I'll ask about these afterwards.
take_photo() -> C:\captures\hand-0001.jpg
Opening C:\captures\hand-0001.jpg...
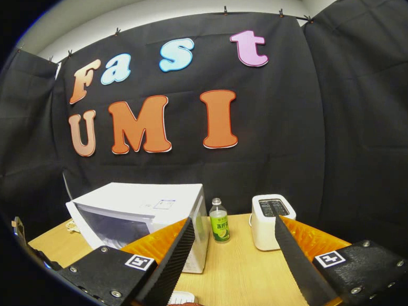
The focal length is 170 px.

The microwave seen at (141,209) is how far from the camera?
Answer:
That's 39.6 cm.
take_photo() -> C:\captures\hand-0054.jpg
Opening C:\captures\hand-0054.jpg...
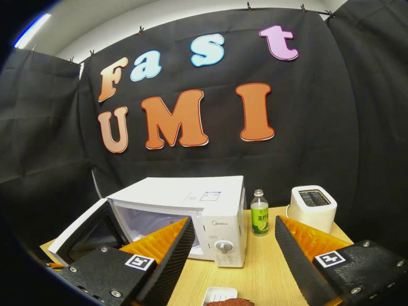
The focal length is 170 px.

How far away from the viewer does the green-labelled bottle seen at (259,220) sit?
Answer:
That's 50.3 cm.
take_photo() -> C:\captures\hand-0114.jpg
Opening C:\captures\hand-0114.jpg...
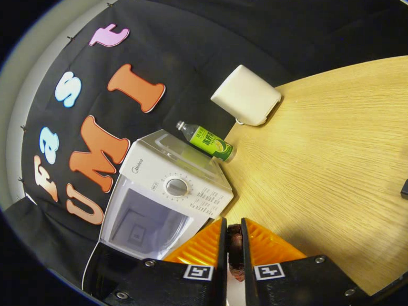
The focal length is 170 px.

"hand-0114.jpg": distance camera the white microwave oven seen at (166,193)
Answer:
Estimated at 30.7 cm.
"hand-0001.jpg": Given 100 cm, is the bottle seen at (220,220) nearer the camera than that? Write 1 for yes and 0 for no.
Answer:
1
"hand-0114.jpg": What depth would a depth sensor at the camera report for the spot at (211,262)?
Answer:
Maybe 7.7 cm.
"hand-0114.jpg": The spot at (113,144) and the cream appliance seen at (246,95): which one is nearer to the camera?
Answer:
The cream appliance seen at (246,95).
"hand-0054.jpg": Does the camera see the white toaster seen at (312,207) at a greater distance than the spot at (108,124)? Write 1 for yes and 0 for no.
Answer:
0
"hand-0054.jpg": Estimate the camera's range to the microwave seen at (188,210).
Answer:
It's about 38.7 cm away.
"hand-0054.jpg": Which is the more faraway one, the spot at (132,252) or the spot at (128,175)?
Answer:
The spot at (128,175) lies farther out.
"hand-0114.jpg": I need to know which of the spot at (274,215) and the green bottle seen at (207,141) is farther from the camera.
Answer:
The green bottle seen at (207,141), it's more distant.
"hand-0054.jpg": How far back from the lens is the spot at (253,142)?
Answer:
Roughly 75.8 cm from the viewpoint.
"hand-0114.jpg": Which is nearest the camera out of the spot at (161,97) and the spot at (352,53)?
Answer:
The spot at (352,53) sits closer.
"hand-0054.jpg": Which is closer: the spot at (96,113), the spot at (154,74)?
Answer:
The spot at (154,74) is in front.
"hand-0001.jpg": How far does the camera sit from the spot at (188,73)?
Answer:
The spot at (188,73) sits about 75.1 cm away.
